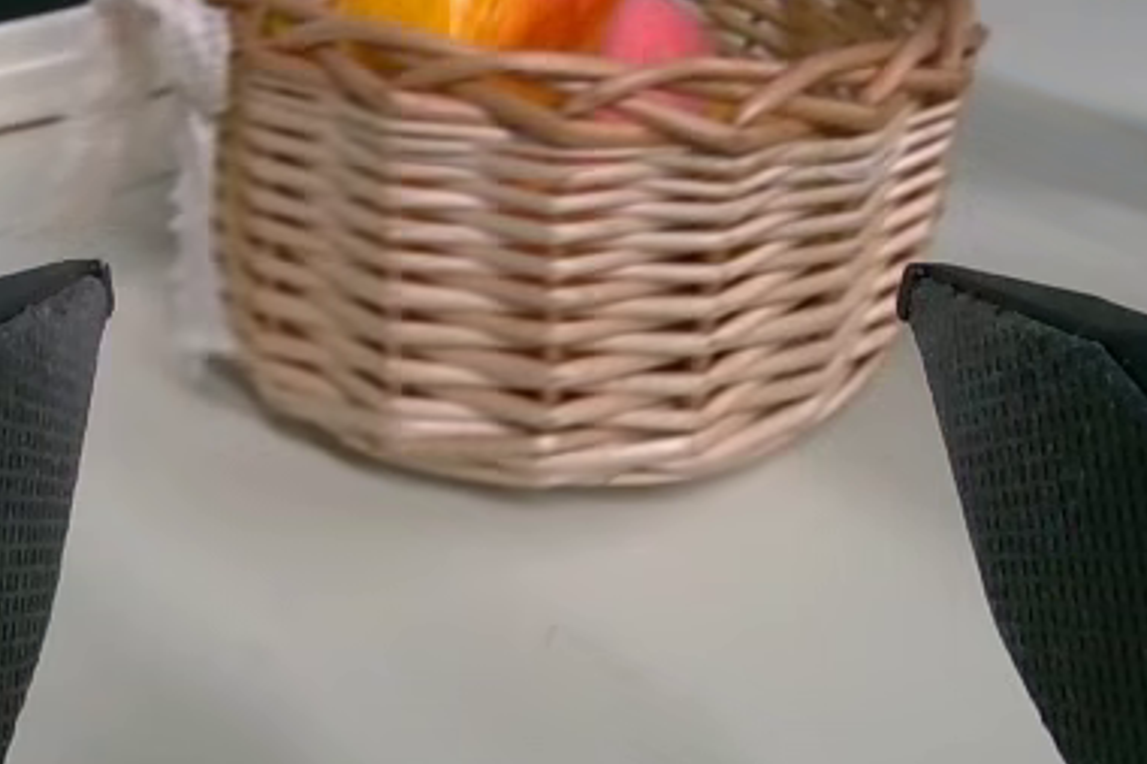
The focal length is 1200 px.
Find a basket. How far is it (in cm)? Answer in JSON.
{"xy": [511, 267], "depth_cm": 21.4}
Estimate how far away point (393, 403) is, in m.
0.235
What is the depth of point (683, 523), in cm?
25.8
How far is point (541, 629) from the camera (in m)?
0.237
